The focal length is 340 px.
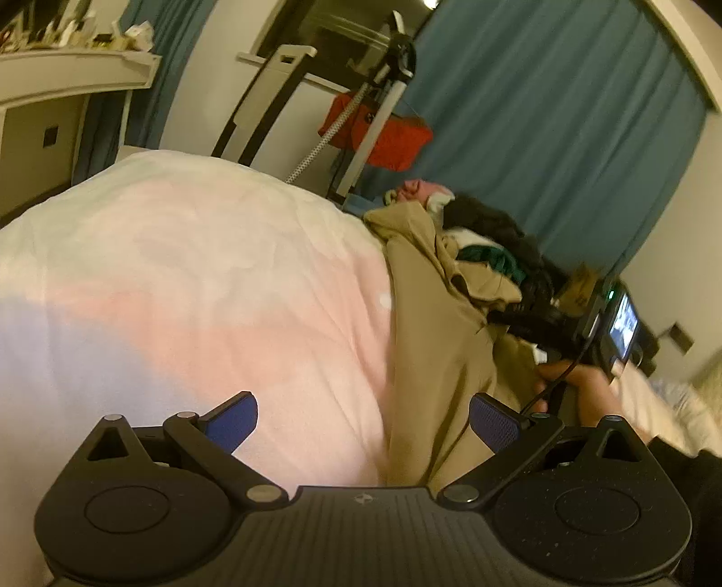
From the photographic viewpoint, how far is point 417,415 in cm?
23.3

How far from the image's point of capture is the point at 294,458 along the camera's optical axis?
0.563 feet

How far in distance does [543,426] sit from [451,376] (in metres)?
0.200

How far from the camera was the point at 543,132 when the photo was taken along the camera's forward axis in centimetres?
126.5

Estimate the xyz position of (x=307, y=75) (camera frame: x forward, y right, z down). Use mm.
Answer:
(1201, -238, -1039)

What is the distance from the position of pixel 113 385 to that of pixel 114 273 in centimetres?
9.4

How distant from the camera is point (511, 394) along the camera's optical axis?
1.046 ft

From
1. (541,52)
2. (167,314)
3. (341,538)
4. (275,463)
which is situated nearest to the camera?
(341,538)

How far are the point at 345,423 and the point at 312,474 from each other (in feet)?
0.146

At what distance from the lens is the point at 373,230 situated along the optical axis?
48.4 cm

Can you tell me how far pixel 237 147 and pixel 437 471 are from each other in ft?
3.566

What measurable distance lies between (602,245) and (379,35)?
1643 mm

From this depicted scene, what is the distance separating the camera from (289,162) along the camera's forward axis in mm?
1415

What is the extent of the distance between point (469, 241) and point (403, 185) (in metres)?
0.363

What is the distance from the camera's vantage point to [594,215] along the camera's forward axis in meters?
1.492

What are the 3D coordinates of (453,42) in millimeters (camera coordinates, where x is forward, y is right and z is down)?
(1049, 379, -1142)

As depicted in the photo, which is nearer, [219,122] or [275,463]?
[275,463]

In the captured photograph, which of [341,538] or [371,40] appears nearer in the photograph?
[341,538]

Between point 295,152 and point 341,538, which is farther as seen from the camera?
point 295,152

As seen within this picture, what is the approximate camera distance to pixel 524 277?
1.233m

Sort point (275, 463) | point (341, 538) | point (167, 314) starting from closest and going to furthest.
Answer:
point (341, 538) → point (275, 463) → point (167, 314)

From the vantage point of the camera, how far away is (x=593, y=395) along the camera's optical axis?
25.4cm

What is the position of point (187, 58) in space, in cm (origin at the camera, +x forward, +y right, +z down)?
(105.9, -79.3, -115.9)
